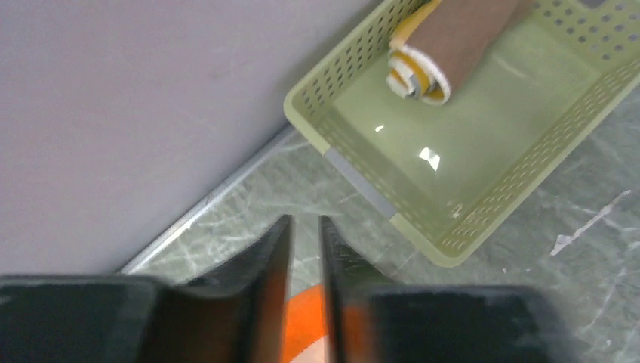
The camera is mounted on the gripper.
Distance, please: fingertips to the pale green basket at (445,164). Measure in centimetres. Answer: Roughly 25.5 centimeters
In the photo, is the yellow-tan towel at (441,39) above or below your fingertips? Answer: Above
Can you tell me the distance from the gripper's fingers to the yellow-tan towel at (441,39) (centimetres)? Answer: Roughly 24.1 centimeters
